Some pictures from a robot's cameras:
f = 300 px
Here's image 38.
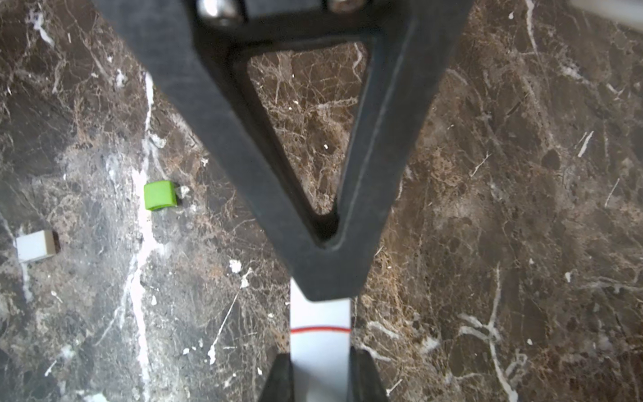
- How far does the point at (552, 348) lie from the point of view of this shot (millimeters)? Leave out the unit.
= 226
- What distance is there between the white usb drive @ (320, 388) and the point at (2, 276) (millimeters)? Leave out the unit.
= 240
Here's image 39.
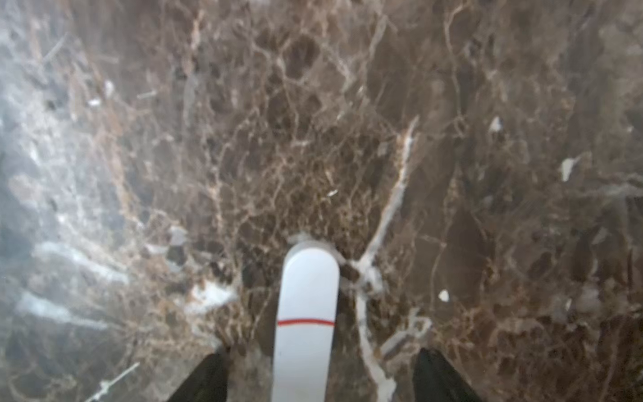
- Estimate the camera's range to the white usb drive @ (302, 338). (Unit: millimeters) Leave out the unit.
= 91
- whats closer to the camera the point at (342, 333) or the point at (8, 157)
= point at (8, 157)
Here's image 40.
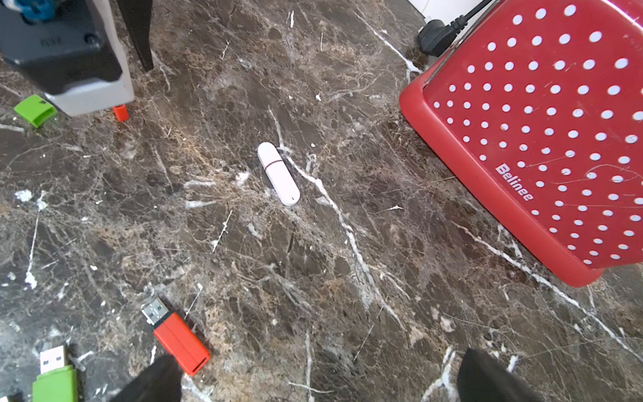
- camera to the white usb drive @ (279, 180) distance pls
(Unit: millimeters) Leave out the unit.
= 267
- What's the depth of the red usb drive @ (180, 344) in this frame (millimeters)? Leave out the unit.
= 204
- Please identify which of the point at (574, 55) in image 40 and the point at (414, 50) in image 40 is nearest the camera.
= point at (574, 55) in image 40
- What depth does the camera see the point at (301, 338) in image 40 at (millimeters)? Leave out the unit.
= 236
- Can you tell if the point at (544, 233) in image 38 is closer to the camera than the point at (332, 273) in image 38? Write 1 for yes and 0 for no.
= 0
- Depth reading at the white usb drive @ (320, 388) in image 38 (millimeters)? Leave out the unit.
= 92
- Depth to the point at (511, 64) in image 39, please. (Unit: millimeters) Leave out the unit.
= 89
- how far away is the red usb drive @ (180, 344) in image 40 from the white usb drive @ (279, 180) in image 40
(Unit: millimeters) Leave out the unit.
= 136
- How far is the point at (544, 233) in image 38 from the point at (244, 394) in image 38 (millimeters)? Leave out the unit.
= 249
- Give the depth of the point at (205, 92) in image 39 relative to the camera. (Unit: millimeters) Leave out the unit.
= 79
